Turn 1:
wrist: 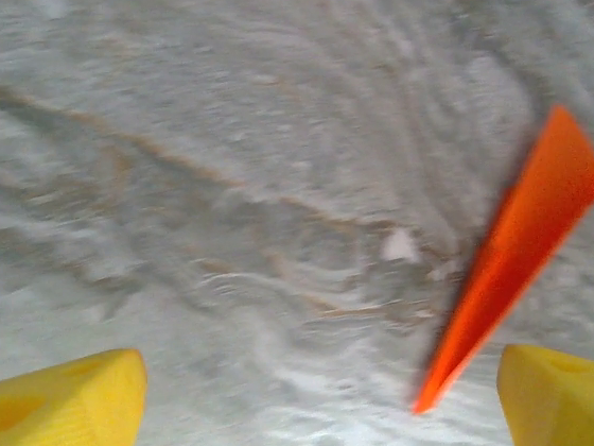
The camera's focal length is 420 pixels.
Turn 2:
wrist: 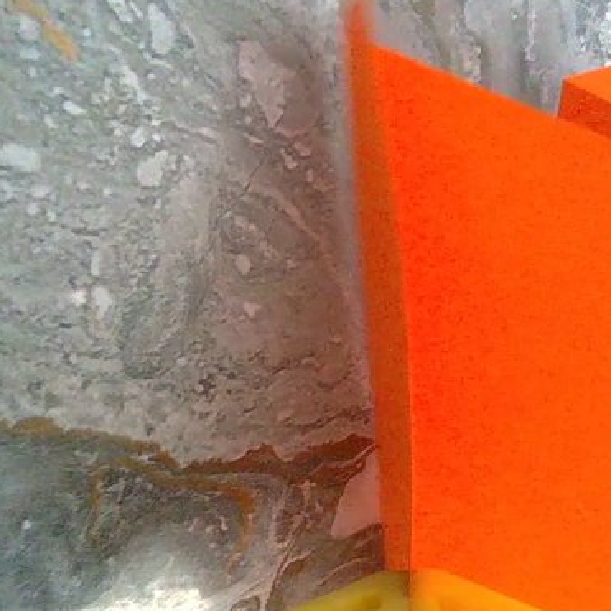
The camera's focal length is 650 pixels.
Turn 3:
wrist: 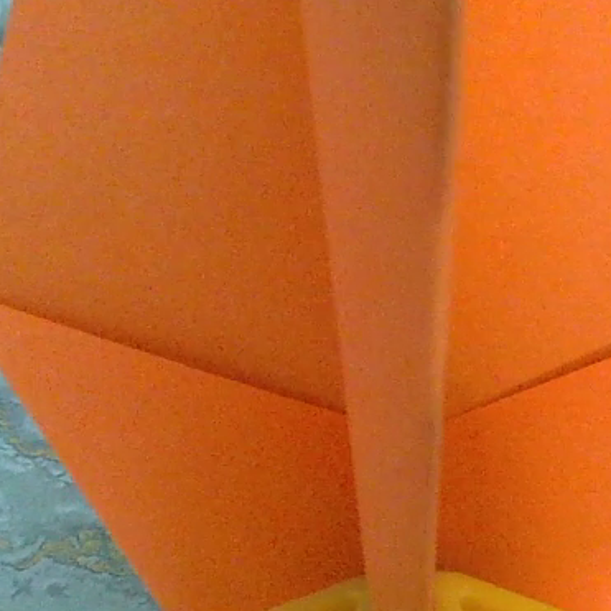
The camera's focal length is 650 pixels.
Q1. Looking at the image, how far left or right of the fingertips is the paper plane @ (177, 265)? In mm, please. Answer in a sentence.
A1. Laterally, the paper plane @ (177, 265) lies away from the gripper tips by 27 millimeters left.

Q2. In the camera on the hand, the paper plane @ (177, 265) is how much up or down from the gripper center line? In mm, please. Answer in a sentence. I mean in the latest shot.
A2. In the gripper's own frame, the paper plane @ (177, 265)'s up/down displacement from the approach line is 50 millimeters up.

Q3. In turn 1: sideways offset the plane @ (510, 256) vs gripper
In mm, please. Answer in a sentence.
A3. With respect to the gripper tips, the lateral displacement of the plane @ (510, 256) is 111 millimeters right.

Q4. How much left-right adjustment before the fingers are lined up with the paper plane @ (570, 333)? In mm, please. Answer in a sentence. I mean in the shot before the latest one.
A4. Seen from the wrist camera, the paper plane @ (570, 333) is offset from the fingertips by 21 millimeters right.

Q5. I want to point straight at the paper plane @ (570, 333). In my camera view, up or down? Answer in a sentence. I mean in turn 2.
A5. To aim directly at the paper plane @ (570, 333), the end effector must shift, in its own camera frame, up.

